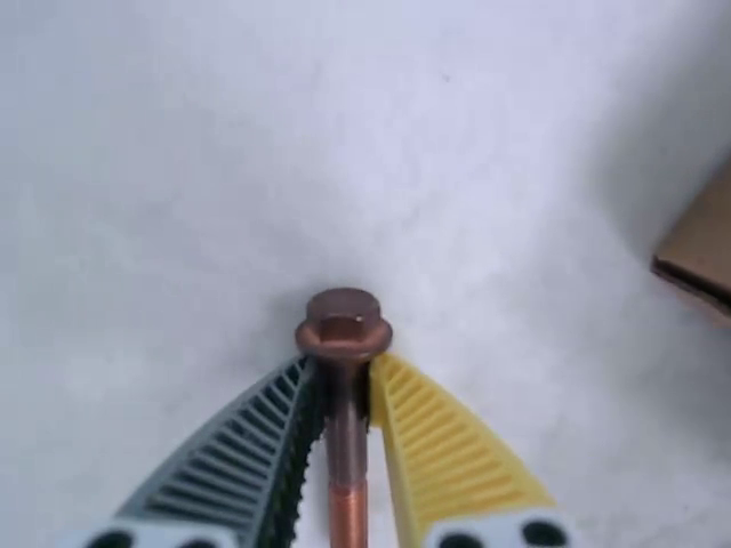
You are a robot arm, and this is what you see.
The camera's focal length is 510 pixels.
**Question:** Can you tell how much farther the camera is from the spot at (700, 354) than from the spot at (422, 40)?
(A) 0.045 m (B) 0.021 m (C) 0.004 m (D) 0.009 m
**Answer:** (B) 0.021 m

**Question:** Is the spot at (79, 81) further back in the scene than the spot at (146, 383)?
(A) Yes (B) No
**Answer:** (B) No

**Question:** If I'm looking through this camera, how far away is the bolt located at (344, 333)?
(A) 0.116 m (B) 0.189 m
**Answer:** (A) 0.116 m

